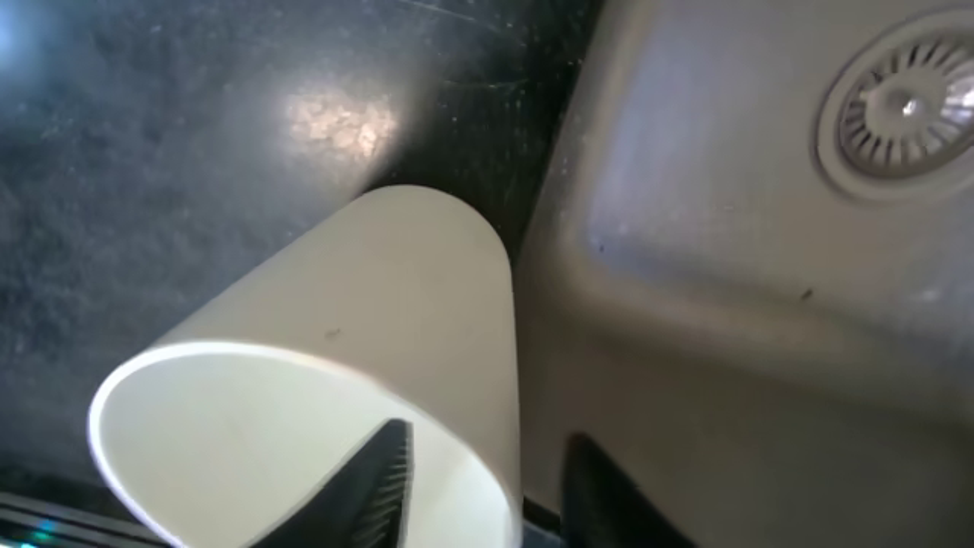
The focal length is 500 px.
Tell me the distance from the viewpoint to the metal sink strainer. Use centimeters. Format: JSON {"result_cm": 28.1}
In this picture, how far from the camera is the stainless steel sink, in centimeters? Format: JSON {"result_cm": 33.5}
